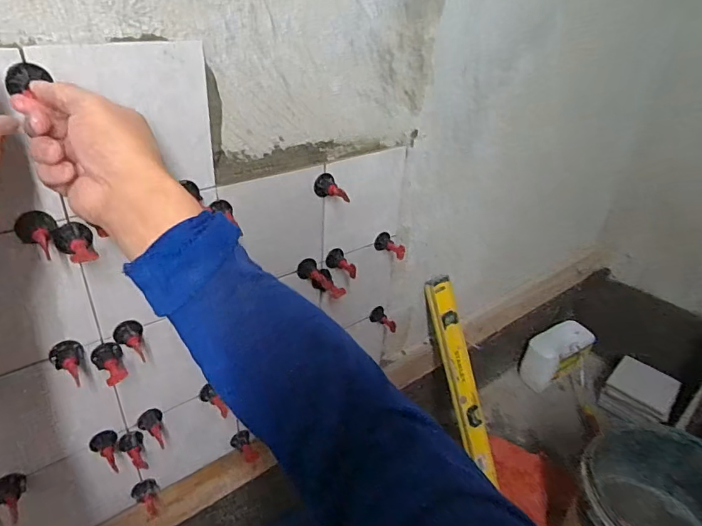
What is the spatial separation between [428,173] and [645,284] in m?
0.98

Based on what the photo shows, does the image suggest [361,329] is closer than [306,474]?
No

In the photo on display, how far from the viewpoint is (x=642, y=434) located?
3.392ft

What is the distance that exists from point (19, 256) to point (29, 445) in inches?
9.20

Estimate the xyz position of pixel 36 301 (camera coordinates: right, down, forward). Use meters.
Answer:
(-0.310, 0.038, 0.458)

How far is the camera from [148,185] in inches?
12.40

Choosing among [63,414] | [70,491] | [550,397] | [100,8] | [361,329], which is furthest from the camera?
[550,397]

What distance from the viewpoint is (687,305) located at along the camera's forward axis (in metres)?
1.28

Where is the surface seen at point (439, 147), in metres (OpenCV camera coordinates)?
(0.144, -0.190, 0.779)

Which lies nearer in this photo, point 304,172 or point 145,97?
point 145,97

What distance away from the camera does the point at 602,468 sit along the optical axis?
1098 mm

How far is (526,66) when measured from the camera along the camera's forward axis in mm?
801

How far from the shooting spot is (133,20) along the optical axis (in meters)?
0.42

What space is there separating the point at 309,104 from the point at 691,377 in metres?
1.29

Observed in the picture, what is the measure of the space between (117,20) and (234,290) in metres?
0.28

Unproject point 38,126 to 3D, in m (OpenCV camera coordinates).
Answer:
(-0.219, -0.096, 0.327)

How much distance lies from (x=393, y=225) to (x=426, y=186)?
9.6 cm

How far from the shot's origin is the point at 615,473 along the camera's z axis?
42.62 inches

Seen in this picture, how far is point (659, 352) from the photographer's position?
1427mm

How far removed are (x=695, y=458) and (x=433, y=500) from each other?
925 millimetres

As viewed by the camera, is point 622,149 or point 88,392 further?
point 622,149

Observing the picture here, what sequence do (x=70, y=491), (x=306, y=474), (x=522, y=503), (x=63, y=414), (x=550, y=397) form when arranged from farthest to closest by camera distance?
(x=550, y=397), (x=522, y=503), (x=70, y=491), (x=63, y=414), (x=306, y=474)

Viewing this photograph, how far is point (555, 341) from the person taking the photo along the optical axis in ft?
4.78
